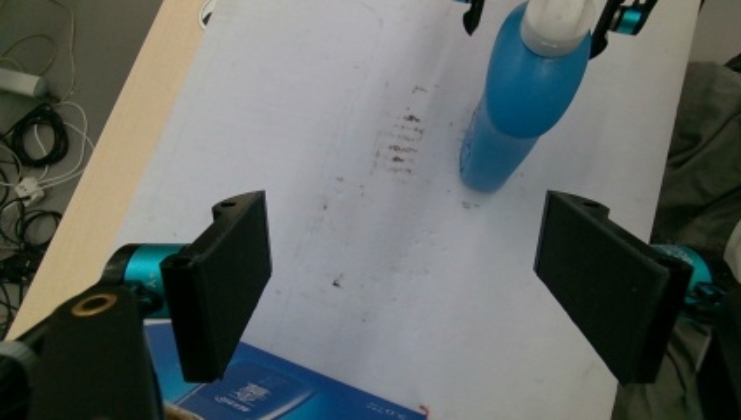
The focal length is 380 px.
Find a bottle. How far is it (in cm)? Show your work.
Position in the image: (539, 60)
Endpoints: (487, 80), (566, 106)
Span in pixels = √((566 − 487)² + (106 − 80)²) = 83 px
Actual span ≈ 4.6 cm
Distance from the camera = focal length × actual span / span in pixels = 380 × 4.6 / 83 = 21.1 cm
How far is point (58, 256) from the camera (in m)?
0.42
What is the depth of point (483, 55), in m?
0.39
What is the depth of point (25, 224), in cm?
115.8
